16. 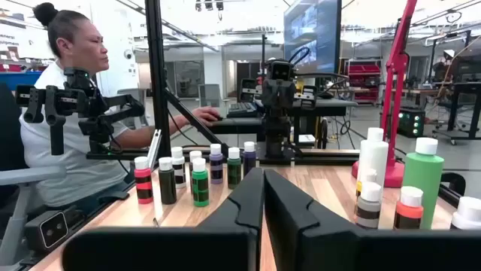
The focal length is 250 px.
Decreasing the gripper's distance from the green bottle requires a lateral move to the right.
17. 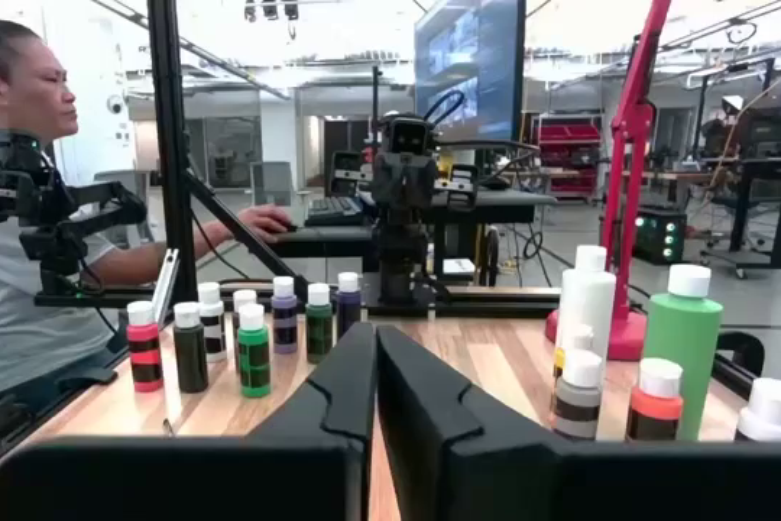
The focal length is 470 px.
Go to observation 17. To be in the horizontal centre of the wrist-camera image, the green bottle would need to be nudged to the left.
